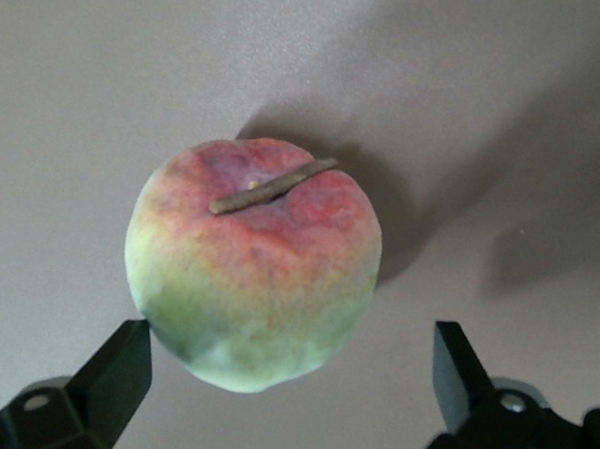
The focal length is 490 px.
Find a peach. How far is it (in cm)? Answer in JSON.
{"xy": [255, 261], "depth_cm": 13.1}
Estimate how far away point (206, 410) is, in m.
0.228
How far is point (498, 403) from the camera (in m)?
0.104
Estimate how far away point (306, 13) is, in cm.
16.7
